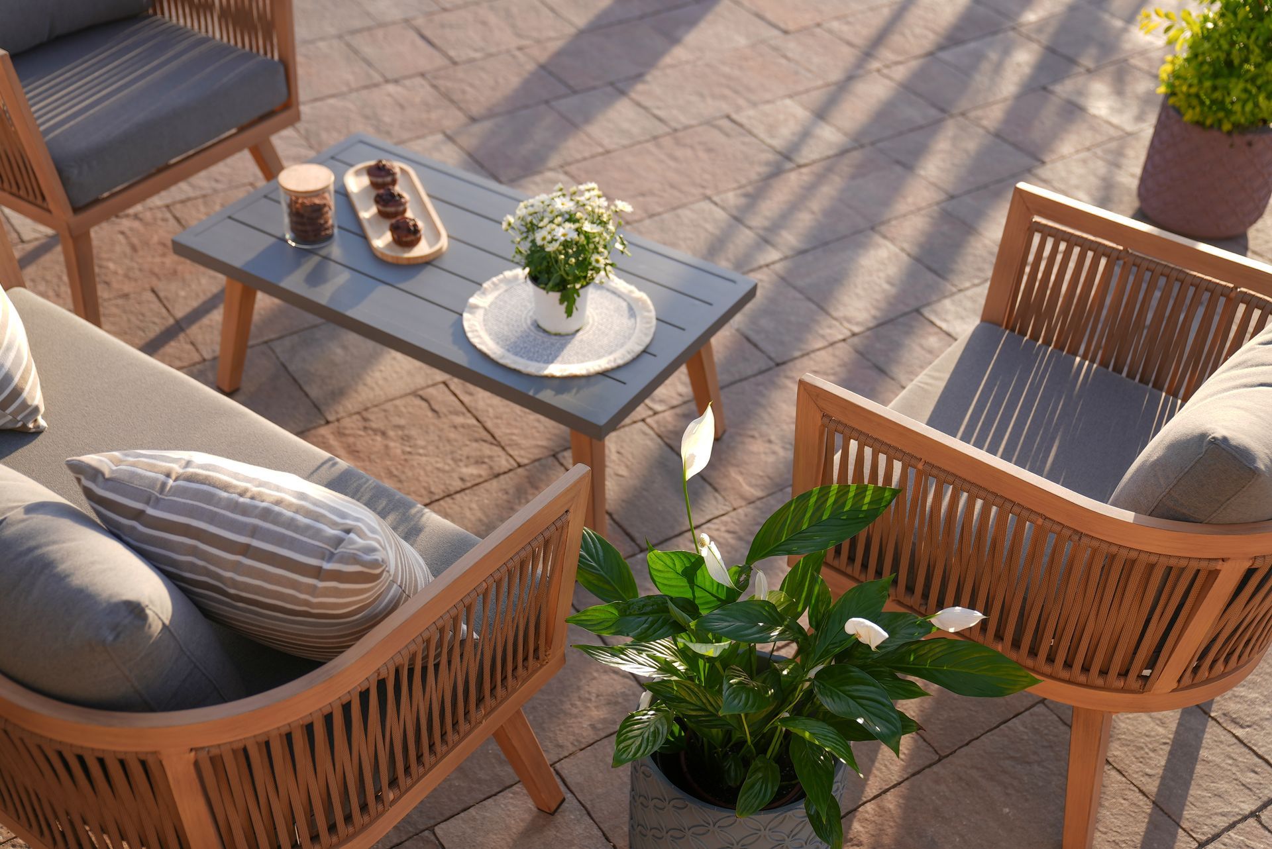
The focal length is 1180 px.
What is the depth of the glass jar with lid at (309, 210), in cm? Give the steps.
Endpoints: (305, 163), (305, 248)
True span ≈ 18.7 cm
Span in pixels = 248 - 163 = 85 px
Distance from the camera = focal length · true span / span in pixels = 1180 · 18.7 / 85 = 259.6 cm
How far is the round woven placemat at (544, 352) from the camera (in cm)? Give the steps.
Endpoints: (463, 315), (656, 329)
True span ≈ 40.3 cm
Span in pixels = √((656 - 463)² + (329 - 315)²) = 194 px
Distance from the camera = focal length · true span / span in pixels = 1180 · 40.3 / 194 = 245.1 cm
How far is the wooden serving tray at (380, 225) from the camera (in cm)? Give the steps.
Endpoints: (373, 160), (419, 263)
True span ≈ 25.9 cm
Span in pixels = √((419 - 373)² + (263 - 160)²) = 113 px
Distance from the camera = focal length · true span / span in pixels = 1180 · 25.9 / 113 = 270.5 cm
